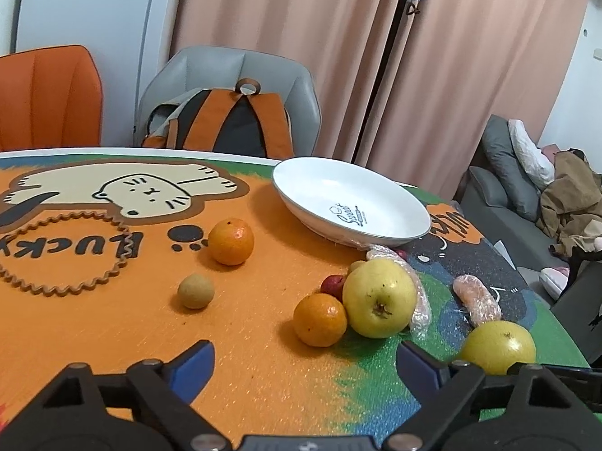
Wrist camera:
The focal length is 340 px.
Which has the larger distance to the camera, the sofa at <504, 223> or the small orange? The sofa, it's more distant.
Along the viewing direction, how far away is the little tan round fruit at <196, 290>? No need to be exact. It's about 238 millimeters away.
Looking at this photo, what's the depth of the yellow pear-like fruit at <379, 298>? No need to be exact. Depth: 229 millimeters.
